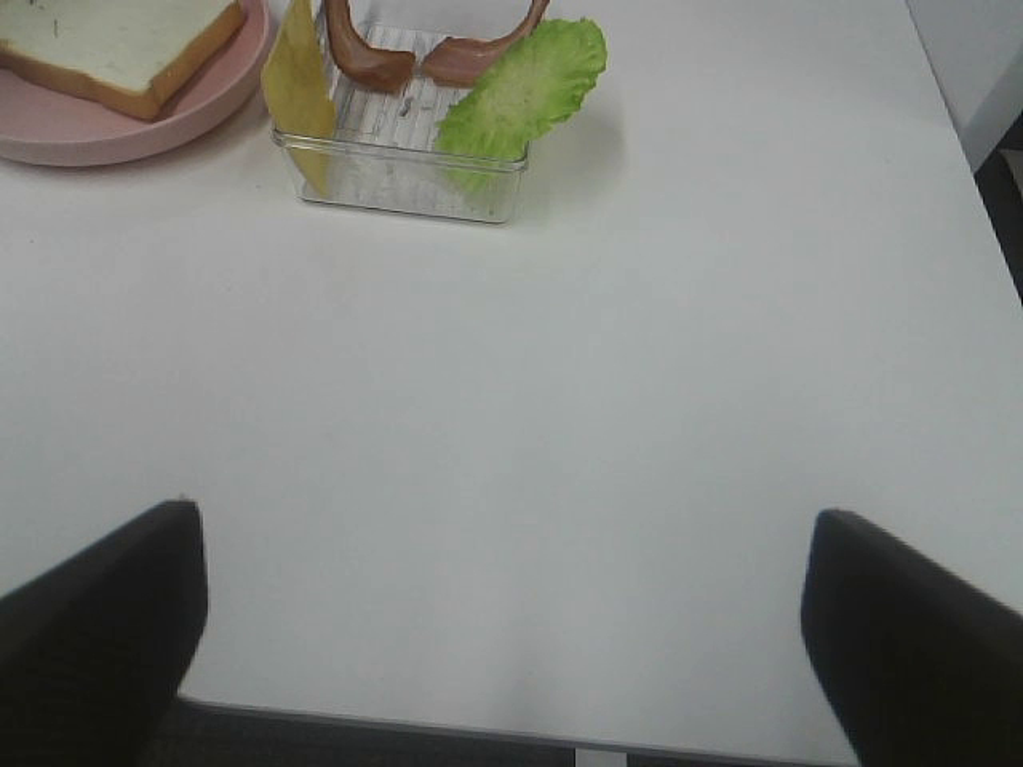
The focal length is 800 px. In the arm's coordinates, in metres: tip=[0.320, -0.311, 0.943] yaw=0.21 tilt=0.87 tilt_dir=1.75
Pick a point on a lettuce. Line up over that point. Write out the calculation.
Lettuce: pixel (537, 83)
Where the gripper would land: (479, 704)
Gap right in the image ≈ 0.028 m
Gap up in the image ≈ 0.302 m
Image right, in the arm's axes = (cos(yaw), sin(yaw)) = (cos(0.21), sin(0.21)) = (0.978, 0.208)
Image up, in the arm's axes = (-sin(yaw), cos(yaw)) = (-0.208, 0.978)
Move = gap right × image right + gap up × image up = 0.028 × (0.978, 0.208) + 0.302 × (-0.208, 0.978) = (-0.035, 0.301) m
New position = tip + move = (0.320, -0.311) + (-0.035, 0.301) = (0.285, -0.010) m
Length of the move = √((-0.035)² + 0.301²) = 0.303 m
Lined up to begin with (within 0.02 m)? 0.303 ≥ 0.02, so no
